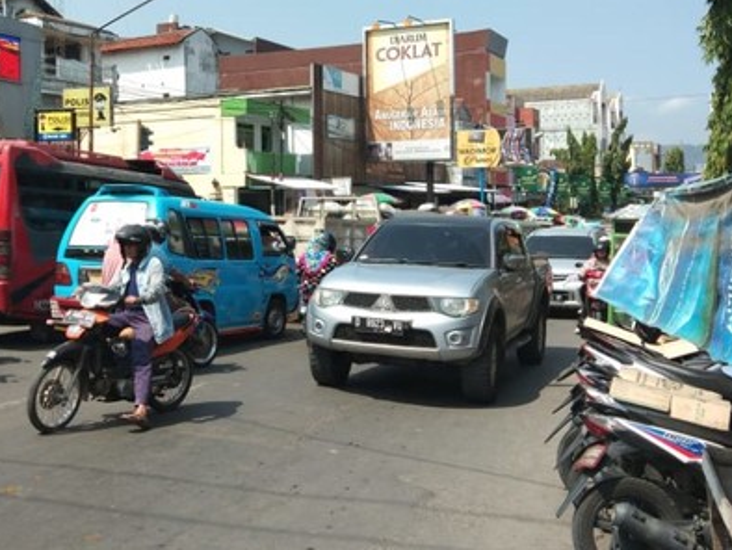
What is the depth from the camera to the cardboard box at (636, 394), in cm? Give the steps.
Edge pixels: (609, 386), (670, 403)
True size across the view ~ 34.4 cm
Apparent size = sqrt((670 - 609)**2 + (403 - 386)**2) = 63 px
Focal length ~ 900 px
Depth = focal length * true size / apparent size = 900 * 34.4 / 63 = 491.4 cm
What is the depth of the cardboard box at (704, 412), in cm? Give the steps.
Edge pixels: (669, 409), (731, 416)
True size across the view ~ 33.2 cm
Apparent size = sqrt((731 - 669)**2 + (416 - 409)**2) = 62 px
Depth = focal length * true size / apparent size = 900 * 33.2 / 62 = 481.9 cm
